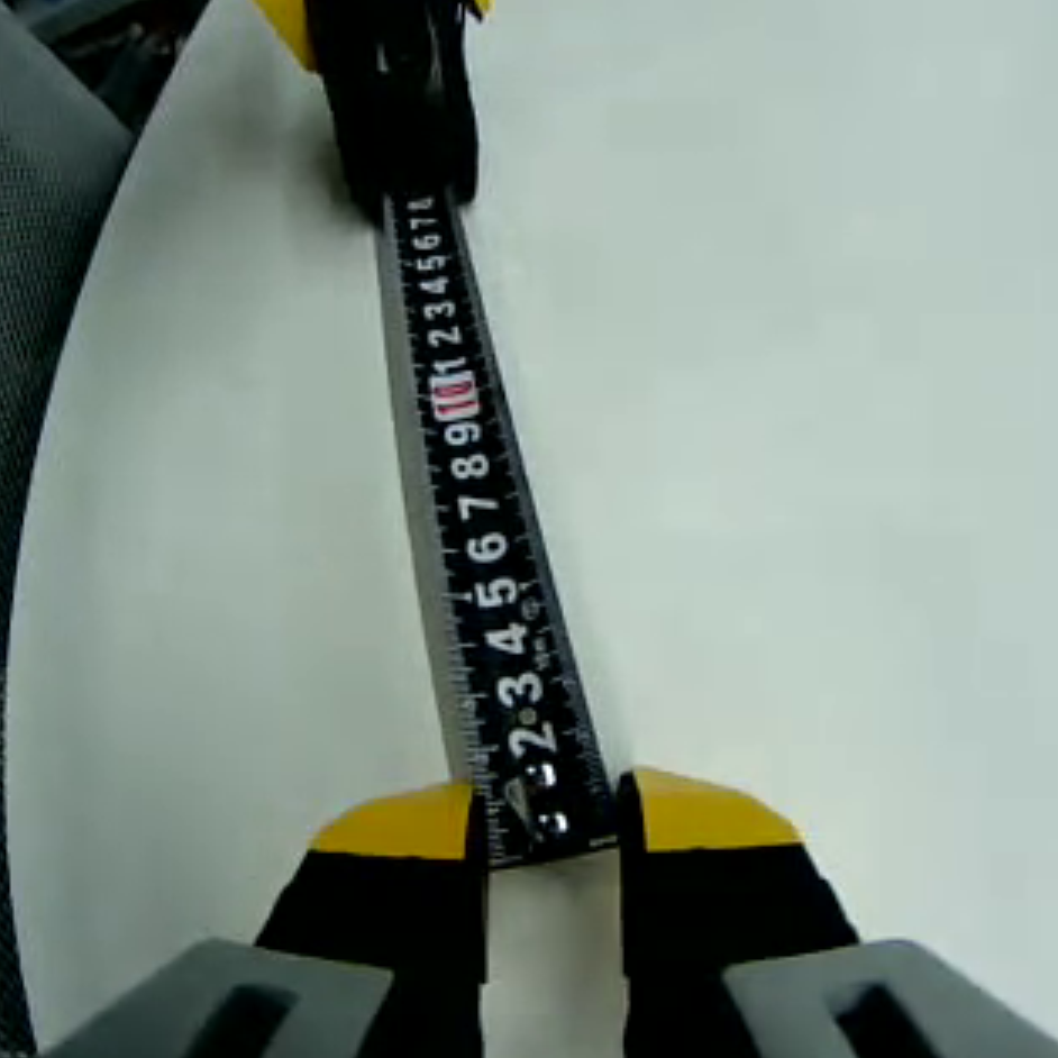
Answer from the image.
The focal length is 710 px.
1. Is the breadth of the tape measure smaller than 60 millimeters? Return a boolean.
True
